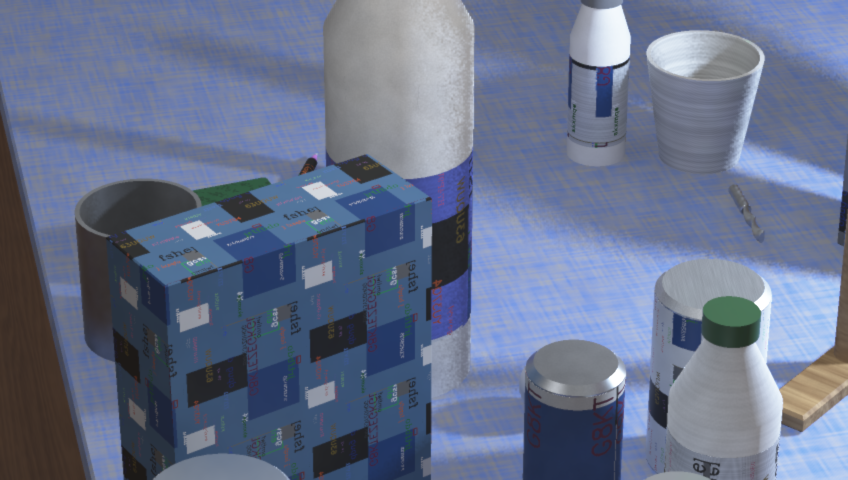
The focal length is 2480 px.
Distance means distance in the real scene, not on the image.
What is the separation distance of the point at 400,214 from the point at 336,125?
15.6 cm

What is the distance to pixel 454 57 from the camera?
1420 mm

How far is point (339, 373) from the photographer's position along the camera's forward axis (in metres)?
1.328

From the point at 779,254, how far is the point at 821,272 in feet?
0.114

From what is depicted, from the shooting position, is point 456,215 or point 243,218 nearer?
point 243,218

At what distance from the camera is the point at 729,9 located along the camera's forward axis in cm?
202.3

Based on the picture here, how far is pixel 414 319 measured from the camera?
1.344 m

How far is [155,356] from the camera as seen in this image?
4.162 ft

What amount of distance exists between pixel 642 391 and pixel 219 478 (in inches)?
14.75

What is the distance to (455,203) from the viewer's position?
1469 mm

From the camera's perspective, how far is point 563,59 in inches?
76.41

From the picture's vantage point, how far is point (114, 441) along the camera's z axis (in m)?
1.483

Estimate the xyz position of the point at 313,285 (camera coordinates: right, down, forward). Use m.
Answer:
(-0.057, 0.024, 1.291)

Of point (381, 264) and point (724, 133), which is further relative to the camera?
point (724, 133)

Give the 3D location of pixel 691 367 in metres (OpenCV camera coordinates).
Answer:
(0.139, 0.066, 1.289)

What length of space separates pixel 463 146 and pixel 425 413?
0.563 ft

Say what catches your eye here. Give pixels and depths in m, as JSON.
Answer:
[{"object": "cup", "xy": [702, 97], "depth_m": 1.735}, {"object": "bottle", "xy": [725, 400], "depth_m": 1.276}]
